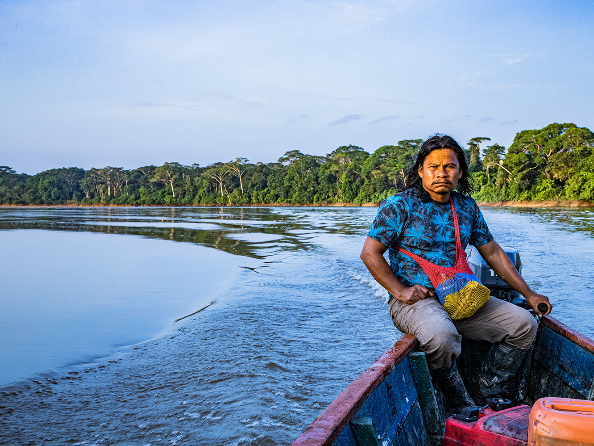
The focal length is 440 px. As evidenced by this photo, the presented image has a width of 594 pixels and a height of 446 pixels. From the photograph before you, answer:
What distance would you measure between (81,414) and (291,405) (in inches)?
58.2

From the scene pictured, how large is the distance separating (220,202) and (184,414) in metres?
74.1

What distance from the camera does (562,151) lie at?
42.7 meters

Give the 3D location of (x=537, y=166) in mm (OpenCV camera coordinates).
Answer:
(24244, -5706, 44442)

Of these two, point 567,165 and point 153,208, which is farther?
point 153,208

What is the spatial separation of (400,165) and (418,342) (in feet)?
190

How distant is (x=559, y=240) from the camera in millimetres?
13370

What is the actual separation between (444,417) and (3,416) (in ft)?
9.68

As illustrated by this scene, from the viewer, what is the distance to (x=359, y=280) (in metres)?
7.91

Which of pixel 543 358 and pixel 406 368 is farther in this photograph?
pixel 543 358

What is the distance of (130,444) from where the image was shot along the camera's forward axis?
265cm

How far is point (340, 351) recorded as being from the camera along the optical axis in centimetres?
428

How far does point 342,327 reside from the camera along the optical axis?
5.12 m

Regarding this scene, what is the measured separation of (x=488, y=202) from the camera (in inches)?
2023

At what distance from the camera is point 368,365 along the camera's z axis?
13.1ft

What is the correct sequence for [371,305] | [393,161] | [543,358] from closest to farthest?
[543,358], [371,305], [393,161]

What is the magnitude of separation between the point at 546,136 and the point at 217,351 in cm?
4909

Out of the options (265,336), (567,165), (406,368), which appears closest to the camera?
(406,368)

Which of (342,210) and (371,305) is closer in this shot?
(371,305)

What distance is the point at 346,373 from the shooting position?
3.75 meters

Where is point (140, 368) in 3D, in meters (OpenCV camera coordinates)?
(-1.40, 1.30, 3.89)

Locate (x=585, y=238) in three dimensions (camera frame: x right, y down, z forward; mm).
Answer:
(8874, 486, 13546)

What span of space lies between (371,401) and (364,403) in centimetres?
8
